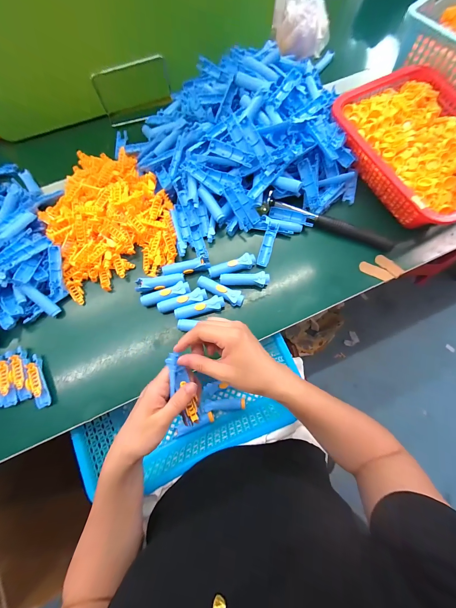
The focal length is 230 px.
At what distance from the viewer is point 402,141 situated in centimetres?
38.7

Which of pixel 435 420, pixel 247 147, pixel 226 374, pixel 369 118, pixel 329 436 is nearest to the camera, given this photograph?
pixel 226 374

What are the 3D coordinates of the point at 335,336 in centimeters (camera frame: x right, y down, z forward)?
(51.3, 15.6, 109.7)

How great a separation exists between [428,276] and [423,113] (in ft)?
3.106

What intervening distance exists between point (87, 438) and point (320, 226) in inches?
20.81

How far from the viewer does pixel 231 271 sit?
1.243 feet

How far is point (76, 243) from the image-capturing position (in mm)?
392

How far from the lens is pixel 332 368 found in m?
1.097

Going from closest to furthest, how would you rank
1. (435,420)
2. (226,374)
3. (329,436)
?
1. (226,374)
2. (329,436)
3. (435,420)

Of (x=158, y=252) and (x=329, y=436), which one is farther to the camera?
(x=158, y=252)

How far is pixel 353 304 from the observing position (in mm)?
1088

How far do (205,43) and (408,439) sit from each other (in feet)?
8.074

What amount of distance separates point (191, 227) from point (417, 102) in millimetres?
463

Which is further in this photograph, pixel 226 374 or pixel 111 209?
pixel 111 209

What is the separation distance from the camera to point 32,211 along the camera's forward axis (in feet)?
1.281

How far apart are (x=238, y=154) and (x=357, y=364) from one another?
3.764ft

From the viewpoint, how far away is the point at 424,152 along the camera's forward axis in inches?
15.51

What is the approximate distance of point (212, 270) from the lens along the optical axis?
0.375 m

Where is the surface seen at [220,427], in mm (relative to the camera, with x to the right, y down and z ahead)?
(-14, 217, 403)

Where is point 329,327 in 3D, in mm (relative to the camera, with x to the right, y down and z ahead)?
(477, 110, 1084)

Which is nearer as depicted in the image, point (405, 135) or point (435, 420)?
point (405, 135)

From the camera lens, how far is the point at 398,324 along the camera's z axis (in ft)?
3.885

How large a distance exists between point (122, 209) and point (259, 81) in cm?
30.8
